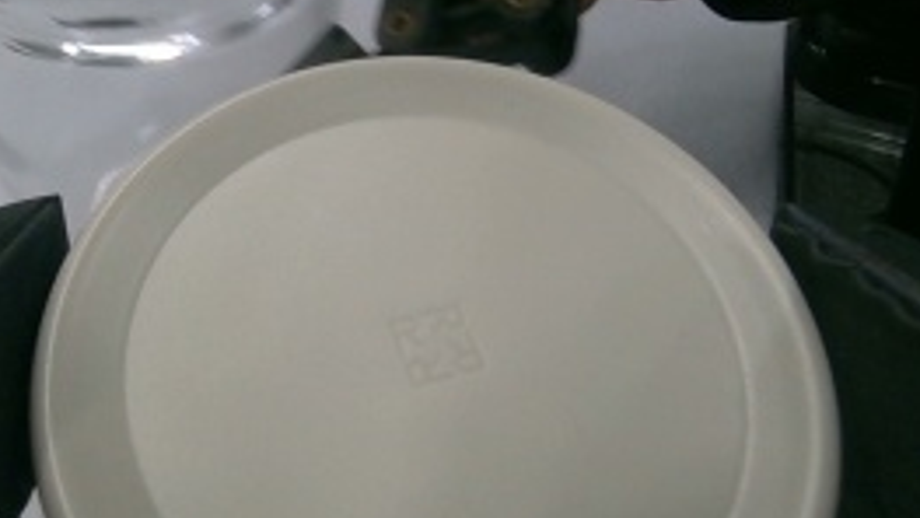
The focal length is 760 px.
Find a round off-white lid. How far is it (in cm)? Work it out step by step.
Position in the image: (439, 414)
Edge pixels: (36, 392), (830, 392)
Span in pixels = 830 - 36 = 794 px
Real span ~ 8.1 cm
Depth = focal length * real span / span in pixels = 760 * 8.1 / 794 = 7.8 cm
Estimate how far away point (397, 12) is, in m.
0.167
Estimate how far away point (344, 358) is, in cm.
8.0
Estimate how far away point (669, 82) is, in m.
0.332
